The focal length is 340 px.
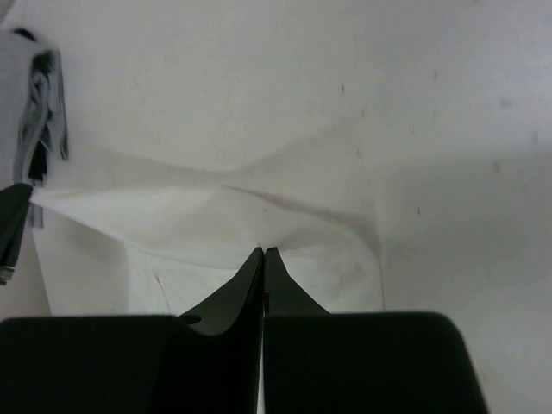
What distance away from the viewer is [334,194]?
218mm

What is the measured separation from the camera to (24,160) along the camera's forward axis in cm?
49.7

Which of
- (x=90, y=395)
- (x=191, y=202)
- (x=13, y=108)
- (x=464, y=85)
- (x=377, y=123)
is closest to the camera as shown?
(x=90, y=395)

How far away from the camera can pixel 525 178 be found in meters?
0.154

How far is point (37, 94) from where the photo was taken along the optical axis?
1.466ft

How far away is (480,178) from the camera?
16.5 centimetres

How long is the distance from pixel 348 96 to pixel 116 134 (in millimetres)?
286

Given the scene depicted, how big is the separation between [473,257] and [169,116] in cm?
26.8

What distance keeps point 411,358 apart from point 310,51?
8.36 inches

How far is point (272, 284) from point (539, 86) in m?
0.145

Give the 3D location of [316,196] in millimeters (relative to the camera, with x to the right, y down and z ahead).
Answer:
(26, -9, 227)

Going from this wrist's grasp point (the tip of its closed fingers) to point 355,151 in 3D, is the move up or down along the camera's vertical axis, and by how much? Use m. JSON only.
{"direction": "up", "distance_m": 0.054}

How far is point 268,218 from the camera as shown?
10.09 inches

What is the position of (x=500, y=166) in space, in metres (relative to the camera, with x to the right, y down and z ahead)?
(0.106, -0.020, 0.159)

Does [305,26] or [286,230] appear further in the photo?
[286,230]

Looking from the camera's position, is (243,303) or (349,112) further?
(349,112)

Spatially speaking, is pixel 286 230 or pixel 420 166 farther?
pixel 286 230

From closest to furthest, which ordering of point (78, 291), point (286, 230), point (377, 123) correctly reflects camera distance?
point (377, 123) → point (286, 230) → point (78, 291)

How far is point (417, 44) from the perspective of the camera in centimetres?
17.2

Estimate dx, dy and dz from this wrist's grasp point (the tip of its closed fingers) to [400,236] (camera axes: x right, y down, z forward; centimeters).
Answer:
(7.6, -0.4, 4.7)

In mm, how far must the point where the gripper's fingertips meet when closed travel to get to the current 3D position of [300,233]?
92

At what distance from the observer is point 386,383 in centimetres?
3.0

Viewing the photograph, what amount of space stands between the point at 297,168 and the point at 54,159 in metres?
0.451

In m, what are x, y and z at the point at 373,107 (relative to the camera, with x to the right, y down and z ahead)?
(0.055, -0.058, 0.192)

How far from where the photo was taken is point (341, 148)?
20.9cm

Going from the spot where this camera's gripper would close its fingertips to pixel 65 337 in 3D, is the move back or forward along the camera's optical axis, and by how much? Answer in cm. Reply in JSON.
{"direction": "back", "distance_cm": 11.6}
